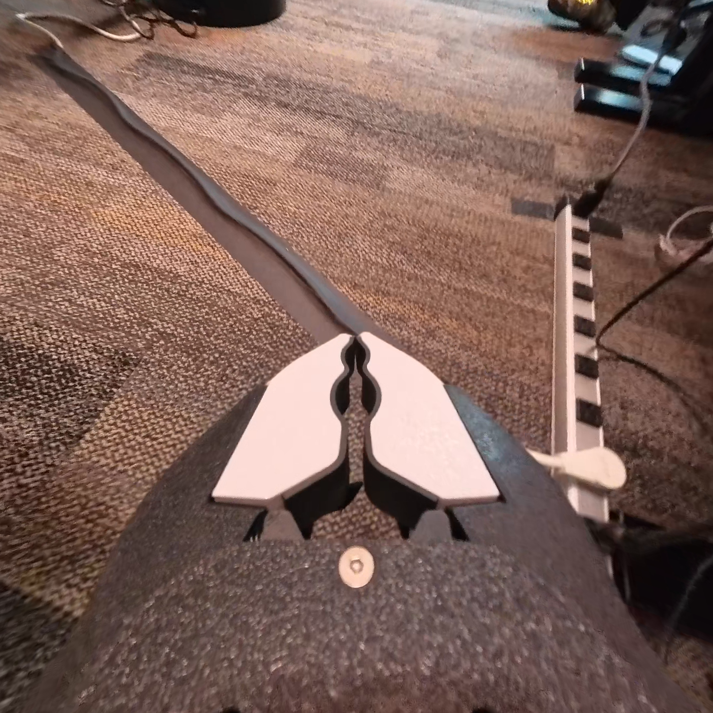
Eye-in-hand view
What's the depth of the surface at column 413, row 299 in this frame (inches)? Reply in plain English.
The estimated depth of the surface at column 413, row 299 from the camera is 18 in.

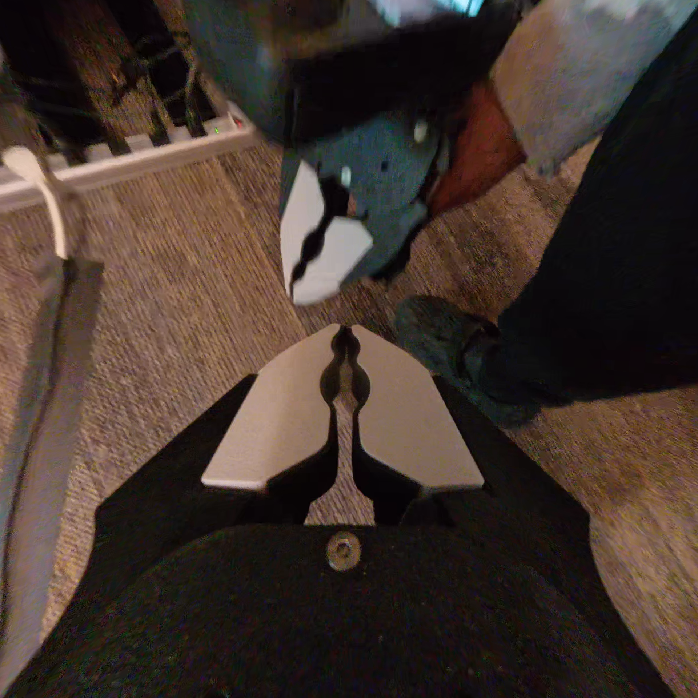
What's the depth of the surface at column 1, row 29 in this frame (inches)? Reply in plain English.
The estimated depth of the surface at column 1, row 29 from the camera is 20 in.

